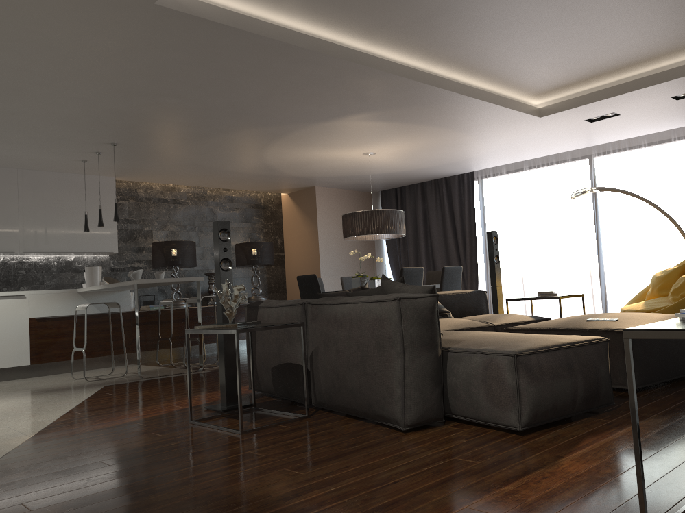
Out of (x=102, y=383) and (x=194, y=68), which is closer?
(x=194, y=68)

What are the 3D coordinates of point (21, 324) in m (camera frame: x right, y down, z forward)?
(-3.63, 0.77, 7.33)

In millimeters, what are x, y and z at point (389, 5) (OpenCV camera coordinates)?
(331, -1747, 4151)

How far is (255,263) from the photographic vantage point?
9486 millimetres

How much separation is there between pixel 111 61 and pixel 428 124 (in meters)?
3.25

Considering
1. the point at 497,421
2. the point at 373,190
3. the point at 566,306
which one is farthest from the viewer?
the point at 373,190

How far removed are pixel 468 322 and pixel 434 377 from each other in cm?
182

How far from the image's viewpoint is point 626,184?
798 centimetres

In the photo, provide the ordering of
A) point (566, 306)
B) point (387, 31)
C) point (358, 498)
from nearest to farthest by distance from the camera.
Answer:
point (358, 498) < point (387, 31) < point (566, 306)

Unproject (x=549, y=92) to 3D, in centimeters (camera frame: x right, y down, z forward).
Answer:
(217, -173, 613)

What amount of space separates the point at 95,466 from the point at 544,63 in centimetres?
468

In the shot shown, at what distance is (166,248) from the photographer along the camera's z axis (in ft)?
28.4

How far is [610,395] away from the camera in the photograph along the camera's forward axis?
3.03 meters

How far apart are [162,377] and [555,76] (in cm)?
492

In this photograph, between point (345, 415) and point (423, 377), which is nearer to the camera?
point (423, 377)

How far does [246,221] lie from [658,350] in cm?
754

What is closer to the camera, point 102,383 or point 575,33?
point 575,33

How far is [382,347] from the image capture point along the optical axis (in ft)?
10.2

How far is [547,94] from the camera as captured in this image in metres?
6.21

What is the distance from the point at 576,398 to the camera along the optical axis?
2877 mm

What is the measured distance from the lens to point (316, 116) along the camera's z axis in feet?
19.8

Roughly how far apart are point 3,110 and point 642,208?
7407mm

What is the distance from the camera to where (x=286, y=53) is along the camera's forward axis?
448 centimetres
